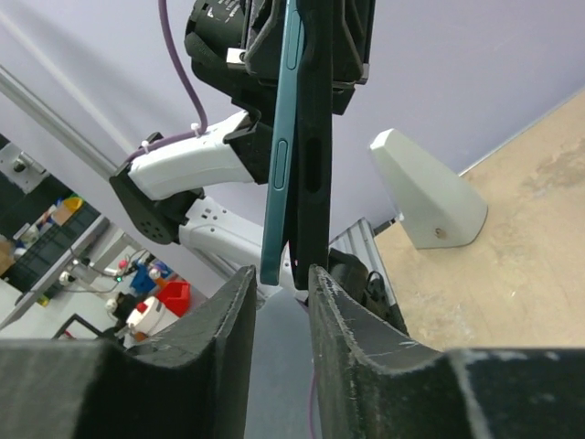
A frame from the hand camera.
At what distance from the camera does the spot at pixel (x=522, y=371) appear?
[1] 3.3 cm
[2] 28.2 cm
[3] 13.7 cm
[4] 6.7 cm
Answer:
[1]
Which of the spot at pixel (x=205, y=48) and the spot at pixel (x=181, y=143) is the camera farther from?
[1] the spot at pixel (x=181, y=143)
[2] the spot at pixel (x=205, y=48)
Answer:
[1]
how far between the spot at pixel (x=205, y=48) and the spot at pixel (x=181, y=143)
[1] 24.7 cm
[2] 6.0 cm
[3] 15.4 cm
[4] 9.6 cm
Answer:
[3]
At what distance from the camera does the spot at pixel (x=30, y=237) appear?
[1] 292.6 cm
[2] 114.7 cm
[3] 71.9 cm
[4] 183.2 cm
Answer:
[1]
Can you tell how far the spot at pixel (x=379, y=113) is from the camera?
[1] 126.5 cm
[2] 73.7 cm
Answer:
[2]
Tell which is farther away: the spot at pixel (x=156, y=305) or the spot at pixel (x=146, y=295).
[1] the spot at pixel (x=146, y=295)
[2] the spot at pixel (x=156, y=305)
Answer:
[1]
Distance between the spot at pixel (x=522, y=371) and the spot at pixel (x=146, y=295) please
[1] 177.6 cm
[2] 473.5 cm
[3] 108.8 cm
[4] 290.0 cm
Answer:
[1]
